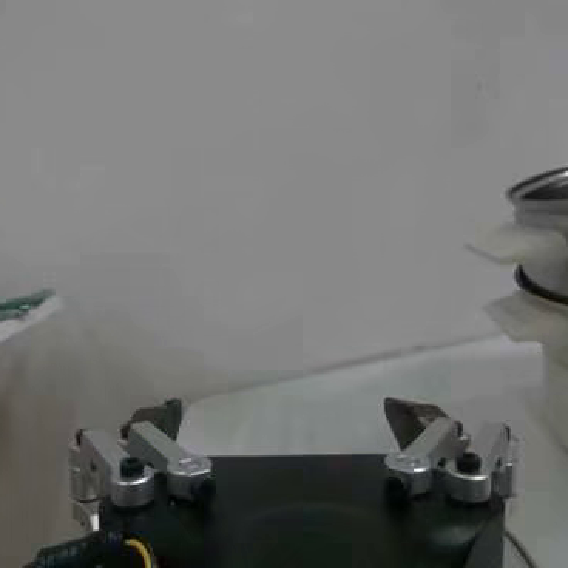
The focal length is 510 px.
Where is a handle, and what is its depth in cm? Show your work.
Position in the image: (528, 321)
Edges: (520, 341), (539, 306)
Apparent size = √((539 − 520)² + (341 − 306)²) = 40 px
True size ≈ 3.0 cm
Depth = focal length × true size ÷ apparent size = 510 × 3.0 ÷ 40 = 38.2 cm
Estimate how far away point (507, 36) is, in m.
0.615
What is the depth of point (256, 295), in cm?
72.5
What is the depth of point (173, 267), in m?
0.731
